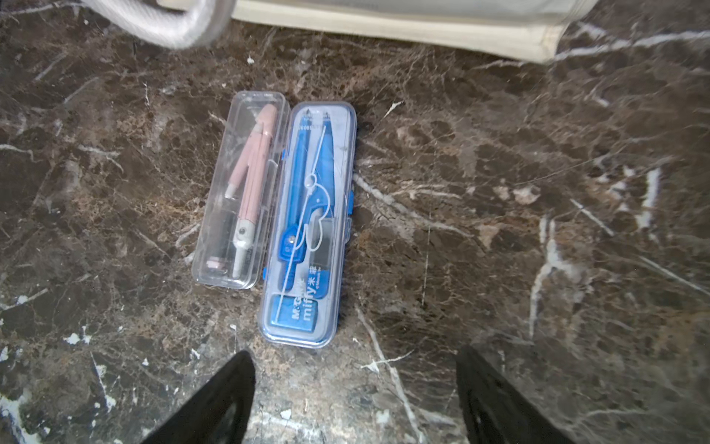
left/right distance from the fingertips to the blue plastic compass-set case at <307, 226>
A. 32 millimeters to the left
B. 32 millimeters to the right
A.
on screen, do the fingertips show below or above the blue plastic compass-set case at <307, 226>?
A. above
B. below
B.
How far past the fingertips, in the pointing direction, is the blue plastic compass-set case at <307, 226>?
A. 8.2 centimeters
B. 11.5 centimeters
A.
